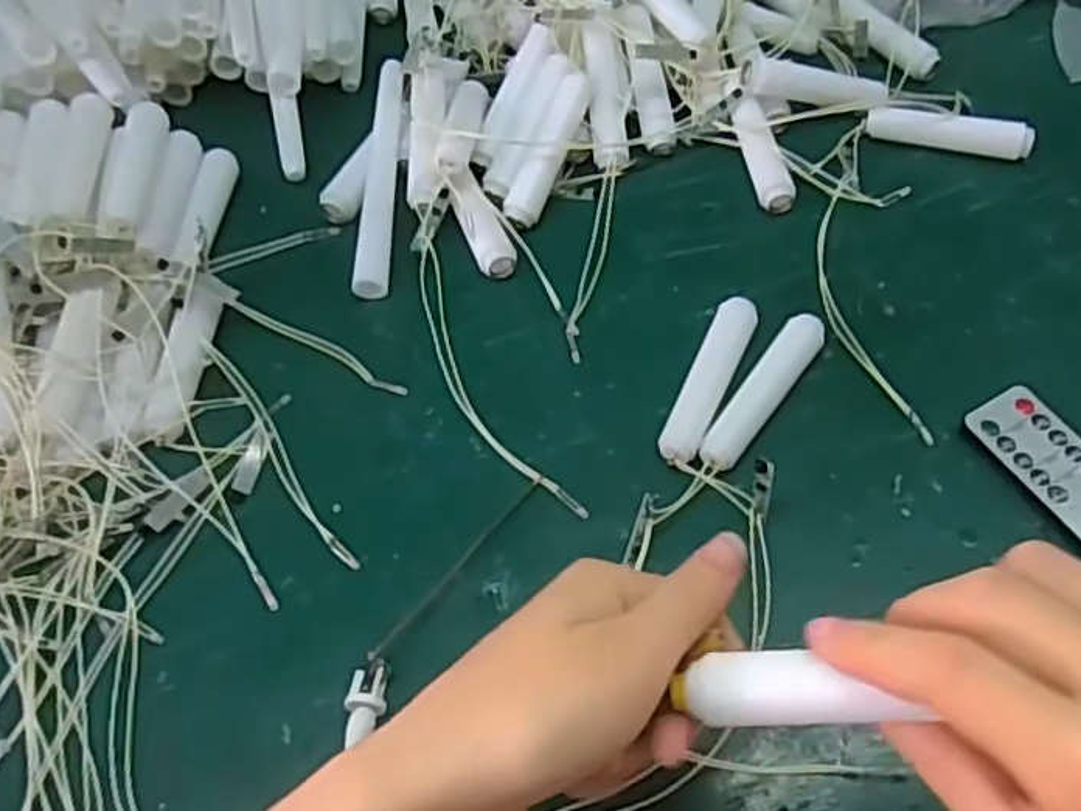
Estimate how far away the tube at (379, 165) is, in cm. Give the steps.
Opposite edges: (388, 59), (368, 300)
Physical span ≈ 12.8 cm
Span in pixels = √((388 - 368)² + (300 - 59)²) = 242 px
Focal length ≈ 920 px
Distance = focal length × physical span / span in pixels = 920 × 12.8 / 242 = 48.7 cm
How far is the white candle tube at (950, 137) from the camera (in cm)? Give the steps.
Opposite edges: (865, 124), (1033, 143)
Physical span ≈ 9.4 cm
Span in pixels = √((1033 - 865)² + (143 - 124)²) = 169 px
Distance = focal length × physical span / span in pixels = 920 × 9.4 / 169 = 51.2 cm
